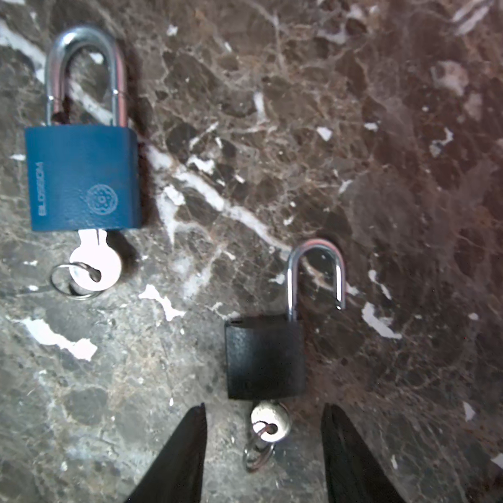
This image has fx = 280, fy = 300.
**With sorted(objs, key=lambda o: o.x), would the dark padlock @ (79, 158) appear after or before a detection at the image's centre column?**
before

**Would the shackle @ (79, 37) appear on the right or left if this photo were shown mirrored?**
right

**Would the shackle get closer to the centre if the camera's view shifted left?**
yes

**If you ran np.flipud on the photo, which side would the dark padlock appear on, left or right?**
left

